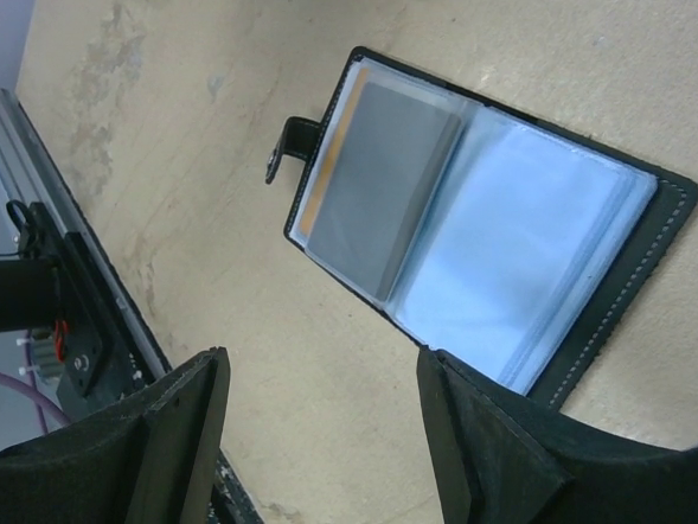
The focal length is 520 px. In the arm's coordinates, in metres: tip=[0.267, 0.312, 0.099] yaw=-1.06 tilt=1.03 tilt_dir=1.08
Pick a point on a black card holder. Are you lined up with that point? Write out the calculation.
Black card holder: pixel (674, 198)
Spot straight below the gripper: (451, 311)
Gap right in the image ≈ 0.074 m
Gap up in the image ≈ 0.041 m
Image right, in the arm's axes = (cos(yaw), sin(yaw)) = (cos(-1.06), sin(-1.06)) = (0.489, -0.872)
Image up, in the arm's axes = (-sin(yaw), cos(yaw)) = (0.872, 0.489)
Move = gap right * image right + gap up * image up = 0.074 * (0.489, -0.872) + 0.041 * (0.872, 0.489) = (0.072, -0.044) m
Goal = tip + move = (0.267, 0.312) + (0.072, -0.044) = (0.339, 0.268) m
Length of the move = sqrt(0.072^2 + (-0.044)^2) = 0.084 m
Lined up (within 0.02 m)? 0.084 >= 0.02, so no
